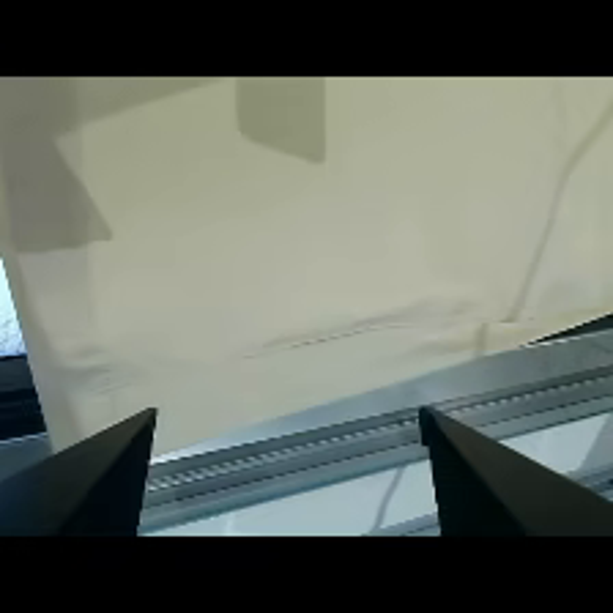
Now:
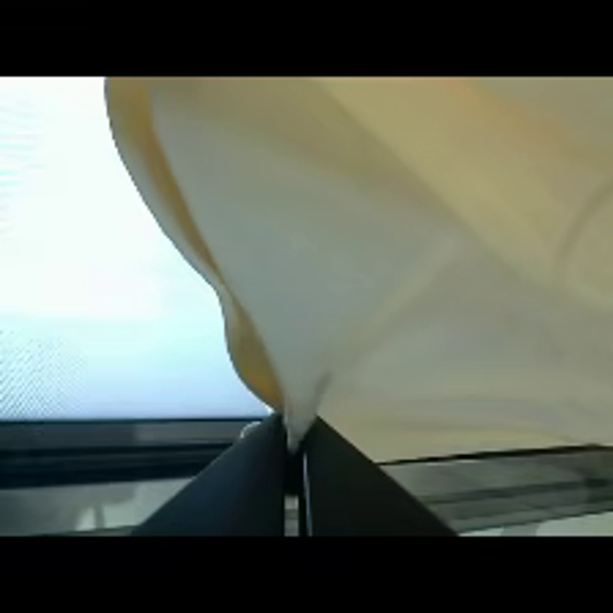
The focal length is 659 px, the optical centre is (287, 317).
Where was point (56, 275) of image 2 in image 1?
out of view
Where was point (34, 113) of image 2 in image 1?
out of view
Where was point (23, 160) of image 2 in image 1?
out of view
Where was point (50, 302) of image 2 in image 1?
out of view
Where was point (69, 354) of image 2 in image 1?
out of view
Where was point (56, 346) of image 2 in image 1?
out of view
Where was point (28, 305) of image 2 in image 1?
out of view
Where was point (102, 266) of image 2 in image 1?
out of view
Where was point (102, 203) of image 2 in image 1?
out of view
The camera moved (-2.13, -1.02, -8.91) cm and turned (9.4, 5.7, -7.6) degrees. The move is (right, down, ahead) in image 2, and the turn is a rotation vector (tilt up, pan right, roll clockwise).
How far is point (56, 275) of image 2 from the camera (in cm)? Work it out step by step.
Same point in image 1: out of view, so can't triangulate
Estimated depth ≈ 25.6 cm
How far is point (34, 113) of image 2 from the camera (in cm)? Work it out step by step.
Same point in image 1: out of view, so can't triangulate
Estimated depth ≈ 22.6 cm
